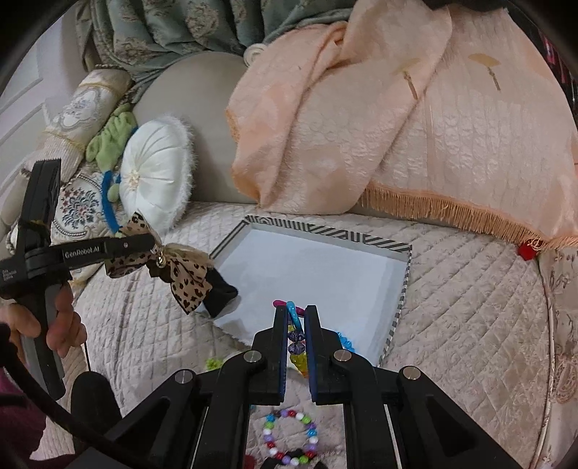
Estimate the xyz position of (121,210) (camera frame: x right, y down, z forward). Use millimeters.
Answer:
(-633, -172, 647)

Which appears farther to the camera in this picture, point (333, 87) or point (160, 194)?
point (160, 194)

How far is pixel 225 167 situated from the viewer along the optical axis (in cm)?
57.0

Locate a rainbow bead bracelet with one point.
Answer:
(293,318)

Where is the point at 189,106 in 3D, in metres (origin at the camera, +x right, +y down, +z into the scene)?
(-0.289, -0.427, 0.483)

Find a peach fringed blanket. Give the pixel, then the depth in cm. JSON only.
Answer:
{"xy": [379, 119], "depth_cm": 28.4}

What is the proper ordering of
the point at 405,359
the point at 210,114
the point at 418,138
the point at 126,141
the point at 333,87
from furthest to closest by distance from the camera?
1. the point at 126,141
2. the point at 210,114
3. the point at 333,87
4. the point at 418,138
5. the point at 405,359

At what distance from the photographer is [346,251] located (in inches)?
14.47

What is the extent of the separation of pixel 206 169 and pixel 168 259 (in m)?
0.481

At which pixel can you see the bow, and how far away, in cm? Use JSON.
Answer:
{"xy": [180, 269], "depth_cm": 22.3}

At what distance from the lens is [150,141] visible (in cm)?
48.1

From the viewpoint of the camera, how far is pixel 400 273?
0.311 meters

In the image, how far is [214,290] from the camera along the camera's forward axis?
0.321 meters

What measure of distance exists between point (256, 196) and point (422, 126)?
0.407 metres

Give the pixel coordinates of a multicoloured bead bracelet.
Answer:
(290, 439)

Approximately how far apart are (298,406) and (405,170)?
1.226ft

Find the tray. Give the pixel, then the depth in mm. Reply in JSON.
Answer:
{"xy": [402, 292], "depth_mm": 262}

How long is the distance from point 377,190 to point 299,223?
15.4 cm

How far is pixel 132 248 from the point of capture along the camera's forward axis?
18.2 centimetres

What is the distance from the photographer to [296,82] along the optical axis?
0.332 meters

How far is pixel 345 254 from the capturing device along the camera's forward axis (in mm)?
366

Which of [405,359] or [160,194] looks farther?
[160,194]
